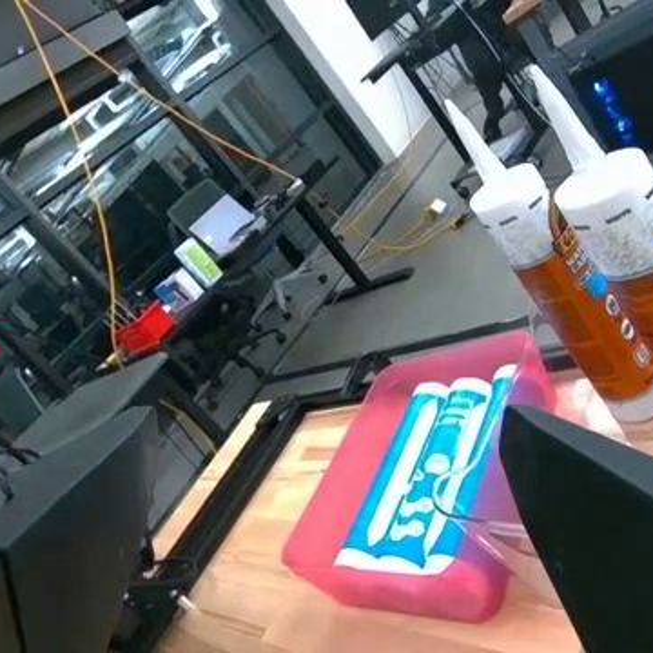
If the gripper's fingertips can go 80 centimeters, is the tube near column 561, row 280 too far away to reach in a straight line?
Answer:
nope
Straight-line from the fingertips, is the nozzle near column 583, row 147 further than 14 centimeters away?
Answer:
yep
